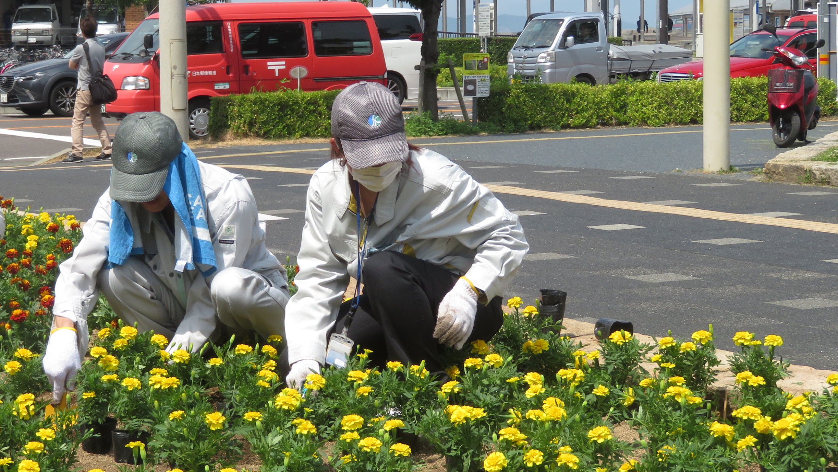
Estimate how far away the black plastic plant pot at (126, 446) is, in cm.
403.5
